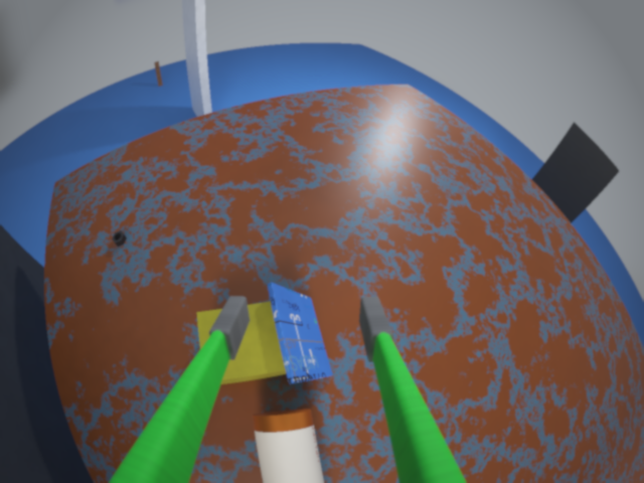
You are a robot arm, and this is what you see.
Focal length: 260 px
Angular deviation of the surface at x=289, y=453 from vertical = 87°
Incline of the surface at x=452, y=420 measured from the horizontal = 0°
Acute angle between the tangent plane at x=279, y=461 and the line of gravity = 72°
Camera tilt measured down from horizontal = 55°
